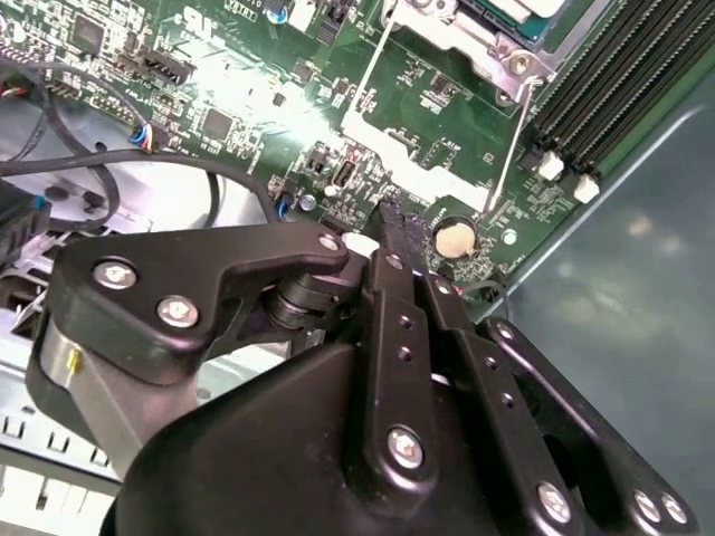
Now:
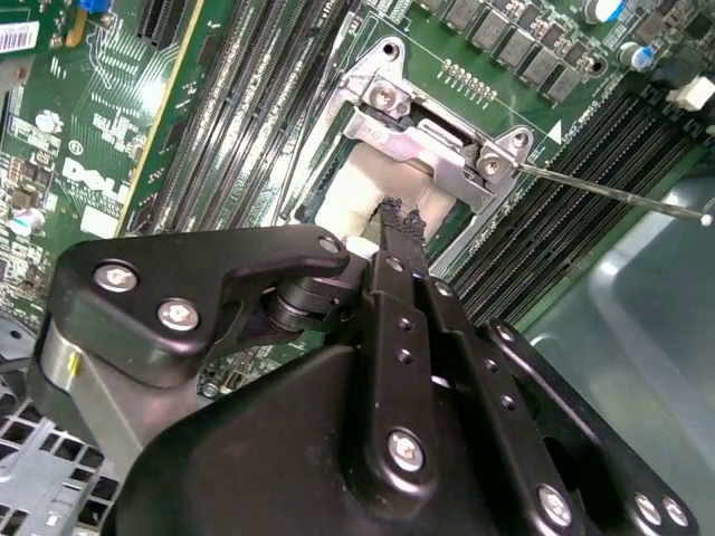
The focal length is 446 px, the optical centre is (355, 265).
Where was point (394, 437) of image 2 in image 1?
on the gripper
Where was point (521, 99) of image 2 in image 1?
out of view
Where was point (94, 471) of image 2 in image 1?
hidden
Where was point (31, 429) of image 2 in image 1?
hidden
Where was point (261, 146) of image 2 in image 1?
out of view
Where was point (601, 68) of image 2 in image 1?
out of view
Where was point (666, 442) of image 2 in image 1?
out of view
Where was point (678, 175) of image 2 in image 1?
out of view
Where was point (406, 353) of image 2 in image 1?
on the gripper
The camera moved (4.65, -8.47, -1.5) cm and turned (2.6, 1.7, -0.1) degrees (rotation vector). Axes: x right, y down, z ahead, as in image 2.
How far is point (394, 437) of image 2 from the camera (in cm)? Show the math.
In image 1: it moves with the camera, so can't triangulate
Estimated depth ≈ 6.4 cm
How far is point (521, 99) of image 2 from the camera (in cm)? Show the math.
In image 1: out of view, so can't triangulate
Estimated depth ≈ 15.2 cm
